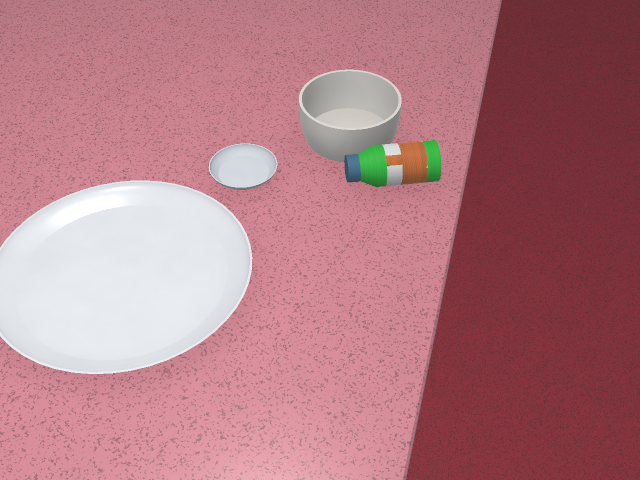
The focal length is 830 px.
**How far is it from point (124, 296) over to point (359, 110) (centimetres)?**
about 37.9 centimeters

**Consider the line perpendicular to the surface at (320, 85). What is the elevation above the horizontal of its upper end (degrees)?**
about 2 degrees

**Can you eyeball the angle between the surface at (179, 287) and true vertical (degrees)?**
about 90 degrees

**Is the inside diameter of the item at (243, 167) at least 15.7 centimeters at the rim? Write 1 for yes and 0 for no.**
0

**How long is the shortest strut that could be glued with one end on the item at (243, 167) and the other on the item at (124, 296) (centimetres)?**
about 2.7 centimeters

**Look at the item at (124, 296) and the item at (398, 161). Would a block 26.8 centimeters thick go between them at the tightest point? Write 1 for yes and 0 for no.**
0

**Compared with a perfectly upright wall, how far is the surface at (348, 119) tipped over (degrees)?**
about 90 degrees

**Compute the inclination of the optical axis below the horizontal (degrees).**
about 45 degrees

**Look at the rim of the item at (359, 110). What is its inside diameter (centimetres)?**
about 10.9 centimeters

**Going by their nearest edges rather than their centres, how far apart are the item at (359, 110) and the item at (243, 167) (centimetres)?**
about 4.5 centimeters

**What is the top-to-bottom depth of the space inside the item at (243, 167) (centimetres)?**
about 1.0 centimeters

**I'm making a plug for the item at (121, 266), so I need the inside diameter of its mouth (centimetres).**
about 24.8 centimeters

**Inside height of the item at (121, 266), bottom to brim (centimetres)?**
about 1.4 centimeters

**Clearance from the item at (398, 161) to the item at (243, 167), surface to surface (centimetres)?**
about 7.4 centimeters

